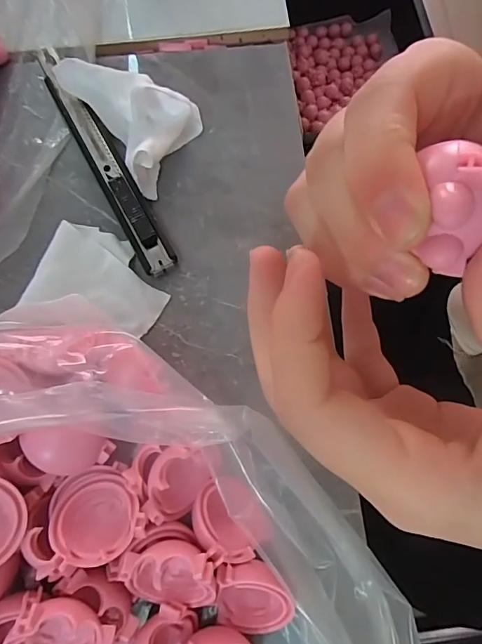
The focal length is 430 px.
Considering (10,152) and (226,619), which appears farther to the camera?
(10,152)

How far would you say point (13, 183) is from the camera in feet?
0.680

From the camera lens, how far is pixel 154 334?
7.48 inches

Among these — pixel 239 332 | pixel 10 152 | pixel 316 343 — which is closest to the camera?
pixel 316 343

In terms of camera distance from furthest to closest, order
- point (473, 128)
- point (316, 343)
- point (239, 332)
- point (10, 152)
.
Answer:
1. point (10, 152)
2. point (239, 332)
3. point (473, 128)
4. point (316, 343)

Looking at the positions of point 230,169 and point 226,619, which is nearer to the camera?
point 226,619

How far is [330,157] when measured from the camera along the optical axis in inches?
4.67

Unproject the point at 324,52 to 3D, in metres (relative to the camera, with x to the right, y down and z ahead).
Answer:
(0.194, -0.625, 1.010)

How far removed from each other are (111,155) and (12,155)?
0.167 feet

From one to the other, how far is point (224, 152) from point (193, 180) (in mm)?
22

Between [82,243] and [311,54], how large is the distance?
3.351 feet

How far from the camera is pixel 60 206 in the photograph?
20.5 centimetres

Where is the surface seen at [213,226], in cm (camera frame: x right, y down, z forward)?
(-1.3, -4.5, 20.4)

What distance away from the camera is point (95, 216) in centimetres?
20.4

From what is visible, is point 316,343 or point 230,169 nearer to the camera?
point 316,343

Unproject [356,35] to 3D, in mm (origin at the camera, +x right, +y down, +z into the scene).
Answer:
(270, -672, 1021)

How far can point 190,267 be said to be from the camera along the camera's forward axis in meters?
0.199

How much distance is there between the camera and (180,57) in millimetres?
228

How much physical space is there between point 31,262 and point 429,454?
0.179 metres

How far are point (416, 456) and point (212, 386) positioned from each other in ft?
0.307

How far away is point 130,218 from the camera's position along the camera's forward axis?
7.52 inches

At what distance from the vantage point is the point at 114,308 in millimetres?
190
